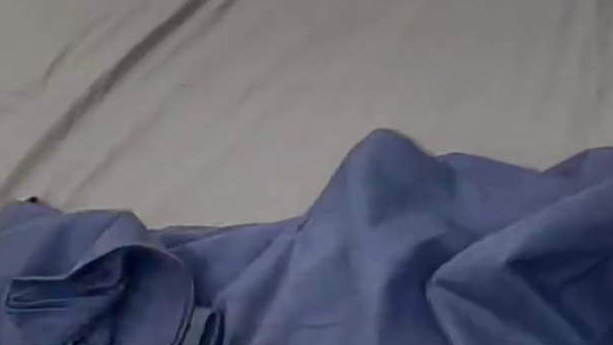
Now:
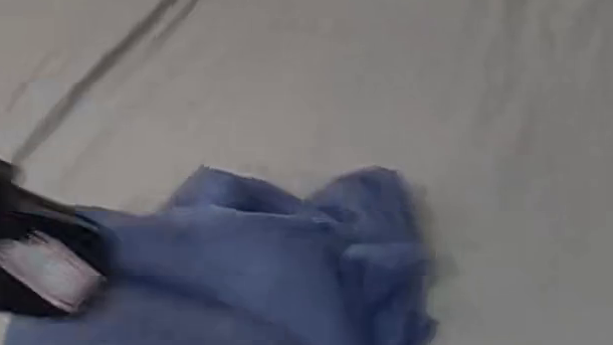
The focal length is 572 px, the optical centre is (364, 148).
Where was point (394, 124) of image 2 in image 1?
[481, 125]
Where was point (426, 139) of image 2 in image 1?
[517, 143]
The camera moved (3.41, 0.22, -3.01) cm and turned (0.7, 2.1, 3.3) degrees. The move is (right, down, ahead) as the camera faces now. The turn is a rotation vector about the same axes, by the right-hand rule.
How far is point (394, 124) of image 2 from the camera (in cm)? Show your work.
In image 1: (481, 125)
Lens distortion: small
With the camera's turn undone = (481, 125) rotated by (-0.7, -2.1, -3.3) degrees = (458, 126)
Parallax in x = 458 − 394 = 64 px
Pixels from centre = 458 − 364 = 94 px
Depth = (focal length × move right − pixels from centre × move ahead) ÷ parallax = (572 × 3.41 − 94 × (-3.01)) ÷ 64 = (1950.52 − (-282.94)) ÷ 64 = 2233.46 ÷ 64 = 34.9 cm
